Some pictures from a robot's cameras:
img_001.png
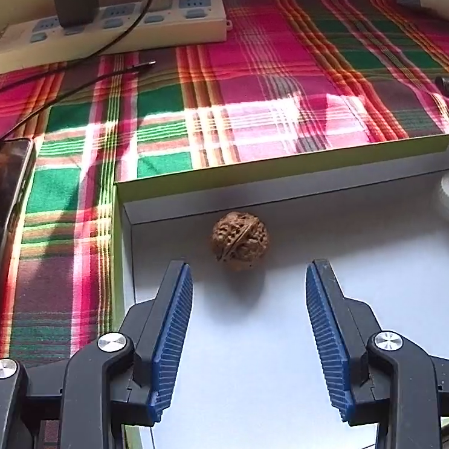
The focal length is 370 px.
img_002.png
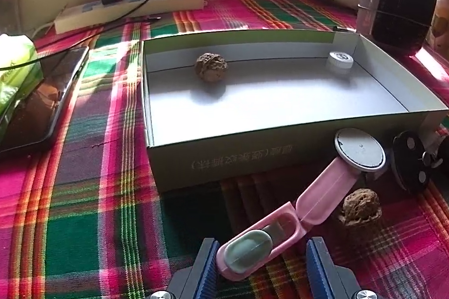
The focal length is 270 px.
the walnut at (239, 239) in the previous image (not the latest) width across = 3 centimetres.
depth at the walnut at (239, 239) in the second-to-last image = 17 centimetres.
